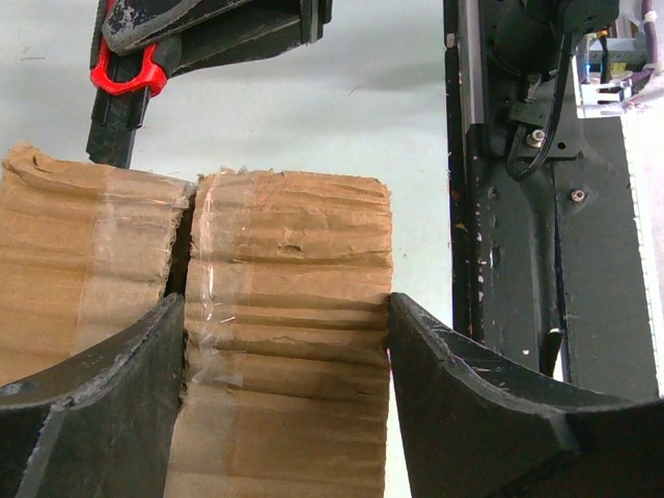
[INFO] the point at column 402, row 197 depth value: 37.0 cm
[INFO] the point at column 18, row 451 depth estimate: 5.1 cm
[INFO] distance from camera to the box at column 291, row 239: 14.3 cm
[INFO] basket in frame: No
